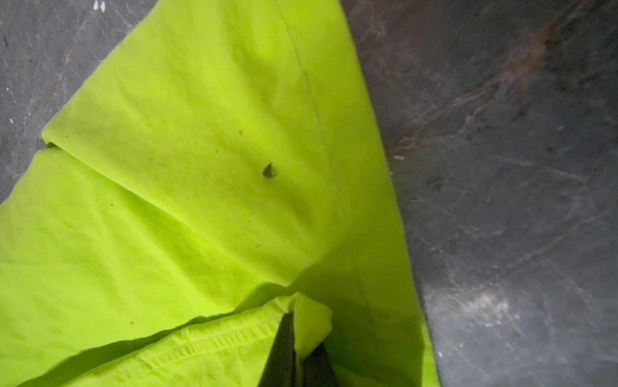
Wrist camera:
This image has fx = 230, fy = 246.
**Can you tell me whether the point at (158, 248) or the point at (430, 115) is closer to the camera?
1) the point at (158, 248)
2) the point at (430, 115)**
2

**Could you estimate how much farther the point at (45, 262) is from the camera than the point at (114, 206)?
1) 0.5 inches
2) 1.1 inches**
2

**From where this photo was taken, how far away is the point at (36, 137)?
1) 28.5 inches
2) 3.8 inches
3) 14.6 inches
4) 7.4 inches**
4

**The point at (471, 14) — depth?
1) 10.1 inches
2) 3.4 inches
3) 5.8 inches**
2

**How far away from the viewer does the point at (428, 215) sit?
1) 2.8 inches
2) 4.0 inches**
2

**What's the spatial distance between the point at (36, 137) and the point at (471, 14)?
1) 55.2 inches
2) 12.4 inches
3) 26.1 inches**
2

